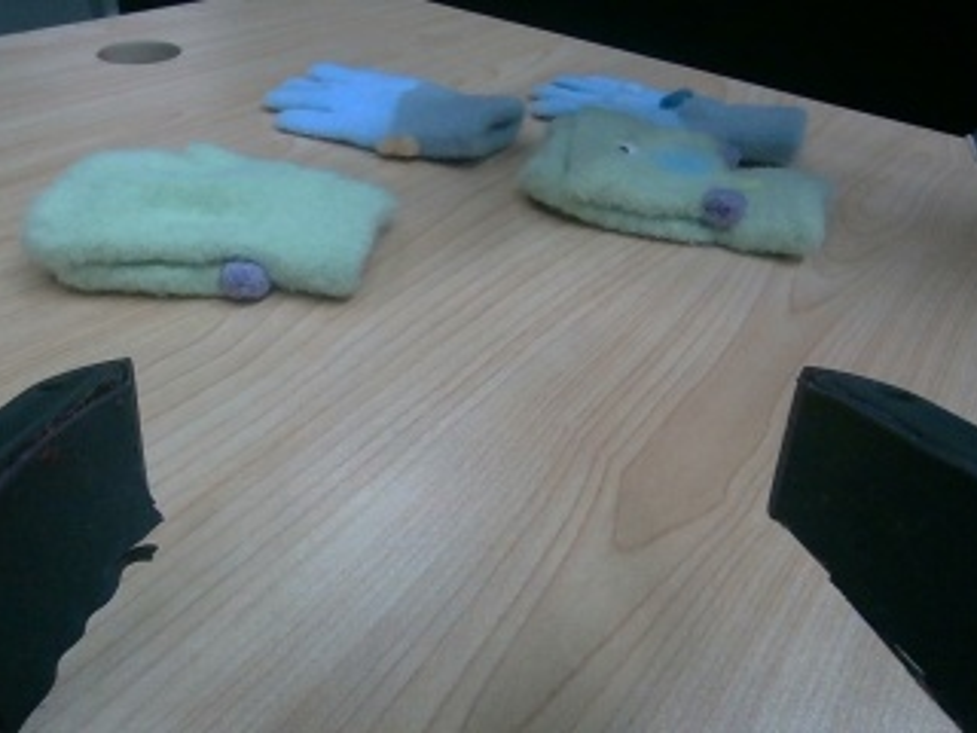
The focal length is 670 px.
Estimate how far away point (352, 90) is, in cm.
33.7
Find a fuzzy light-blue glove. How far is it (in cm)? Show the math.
Location: (758, 129)
Edges: (532, 96), (800, 140)
Apparent size = √((800 − 532)² + (140 − 96)²) = 272 px
Actual size ≈ 13.3 cm
Depth = focal length × actual size ÷ apparent size = 670 × 13.3 ÷ 272 = 32.8 cm
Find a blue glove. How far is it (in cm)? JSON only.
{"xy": [386, 114], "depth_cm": 31.2}
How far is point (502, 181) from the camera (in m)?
0.29
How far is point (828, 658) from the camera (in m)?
0.13
